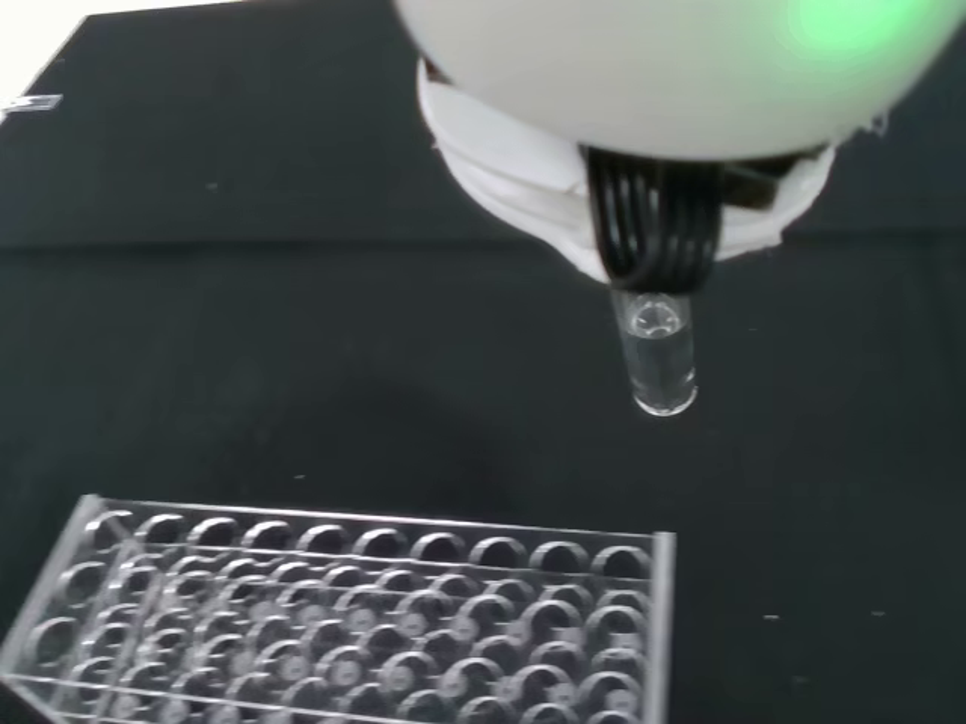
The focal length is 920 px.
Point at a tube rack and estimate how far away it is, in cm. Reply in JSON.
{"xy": [347, 619], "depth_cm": 41.3}
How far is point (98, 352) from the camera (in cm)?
56.7
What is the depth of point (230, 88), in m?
0.751
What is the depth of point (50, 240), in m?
0.647
